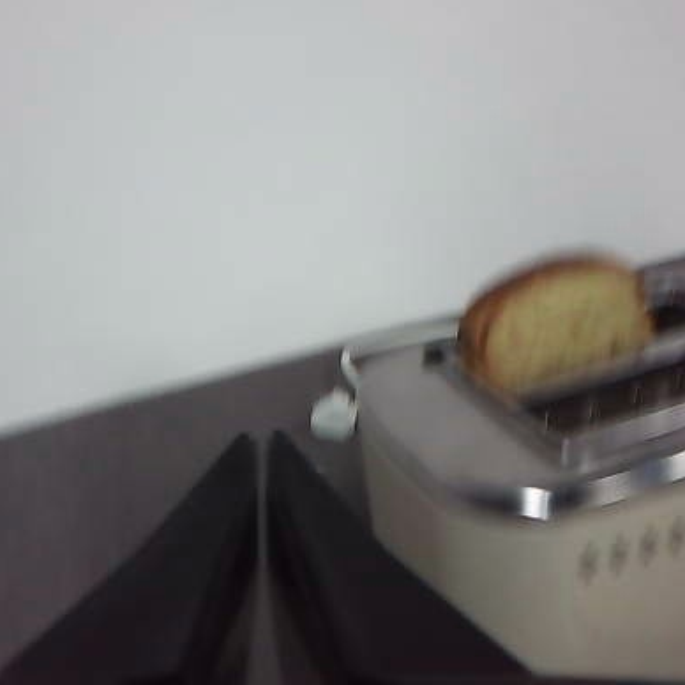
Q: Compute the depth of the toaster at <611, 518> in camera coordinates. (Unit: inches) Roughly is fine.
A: 12 inches
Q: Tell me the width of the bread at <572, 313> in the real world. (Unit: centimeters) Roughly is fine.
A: 6 centimeters
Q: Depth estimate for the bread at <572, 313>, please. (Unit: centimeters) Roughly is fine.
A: 41 centimeters
